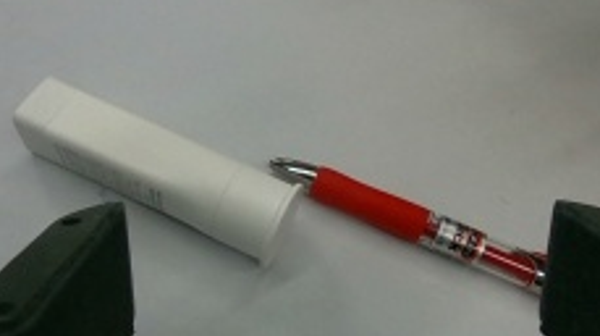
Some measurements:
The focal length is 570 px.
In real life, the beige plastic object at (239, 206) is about 3.5 in long.
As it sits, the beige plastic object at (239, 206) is 0.9 in tall.
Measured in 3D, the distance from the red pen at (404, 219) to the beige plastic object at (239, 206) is 2.2 in.
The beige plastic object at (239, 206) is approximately 0.9 in in width.
